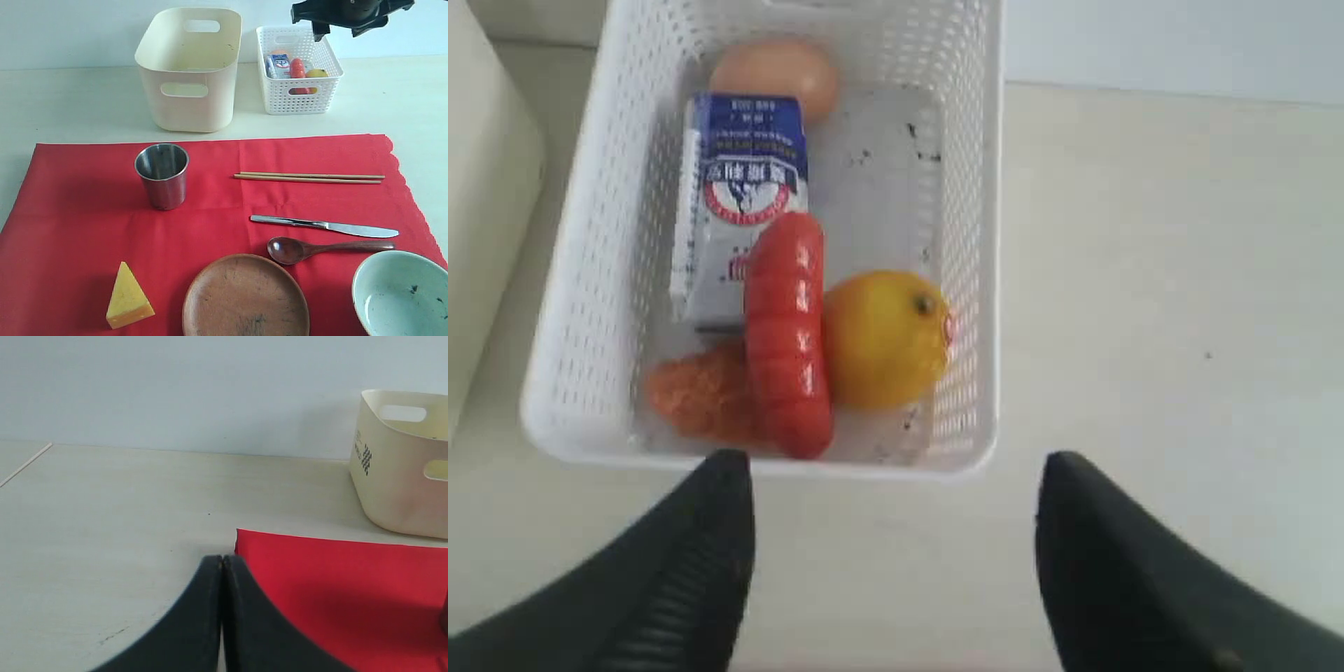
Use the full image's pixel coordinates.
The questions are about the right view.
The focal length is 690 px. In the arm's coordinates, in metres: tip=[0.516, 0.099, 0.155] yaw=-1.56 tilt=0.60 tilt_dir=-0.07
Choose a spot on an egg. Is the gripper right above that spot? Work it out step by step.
Egg: at (773, 73)
Going straight down, the gripper lands at: (865, 487)
Error right in the image ≈ -0.045 m
Error up in the image ≈ 0.174 m
Image right, in the arm's axes = (cos(yaw), sin(yaw)) = (cos(-1.56), sin(-1.56)) = (0.011, -1.000)
Image up, in the arm's axes = (-sin(yaw), cos(yaw)) = (1.000, 0.011)
Move = error right × image right + error up × image up = -0.045 × (0.011, -1.000) + 0.174 × (1.000, 0.011) = (0.174, 0.047) m
Goal = tip + move = (0.516, 0.099) + (0.174, 0.047) = (0.690, 0.146) m
Length of the move = √(0.174² + 0.047²) = 0.180 m
Lined up (within 0.02 m)? 0.180 ≥ 0.02, so no
